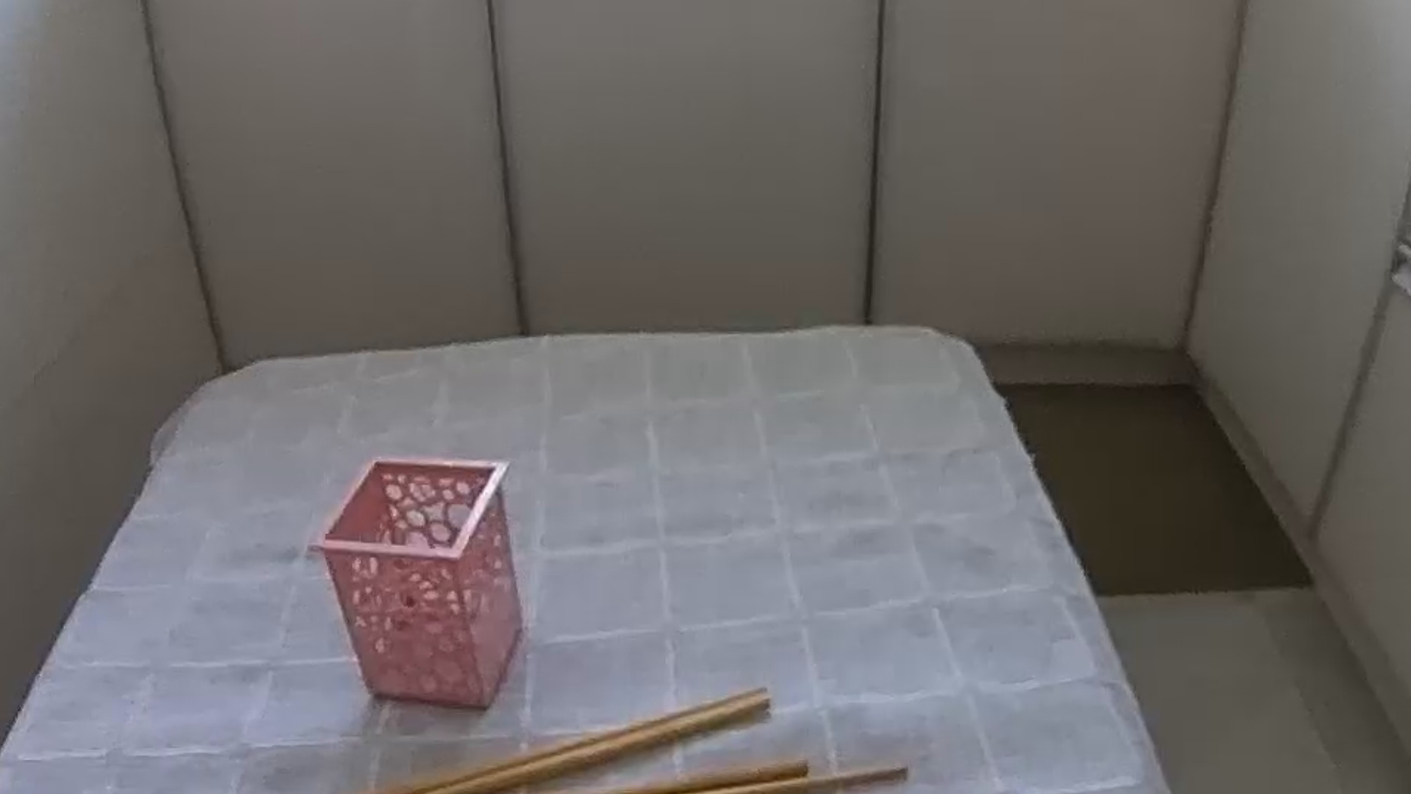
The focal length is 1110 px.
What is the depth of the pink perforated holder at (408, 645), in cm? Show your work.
Physical span ≈ 11.7 cm
Opposite edges: (417, 460), (417, 700)
Apparent span = 700 - 460 = 240 px
Depth = focal length * physical span / apparent span = 1110 * 11.7 / 240 = 54.1 cm
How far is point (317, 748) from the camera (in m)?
0.49
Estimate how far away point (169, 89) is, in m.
0.99
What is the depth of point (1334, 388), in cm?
92.7
